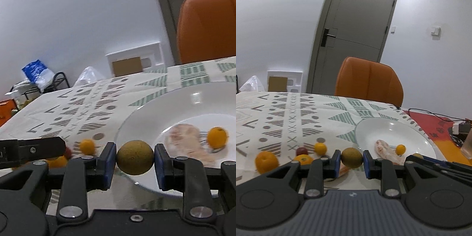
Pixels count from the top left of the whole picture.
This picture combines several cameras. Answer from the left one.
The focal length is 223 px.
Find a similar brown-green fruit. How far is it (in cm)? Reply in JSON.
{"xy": [135, 156], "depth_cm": 12.0}
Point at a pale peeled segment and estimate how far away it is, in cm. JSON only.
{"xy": [185, 139], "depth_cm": 25.1}
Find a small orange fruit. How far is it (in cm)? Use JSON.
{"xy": [217, 137], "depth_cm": 23.4}
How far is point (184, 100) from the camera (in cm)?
32.0
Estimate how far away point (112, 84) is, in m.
0.547
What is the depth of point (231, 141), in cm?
24.3
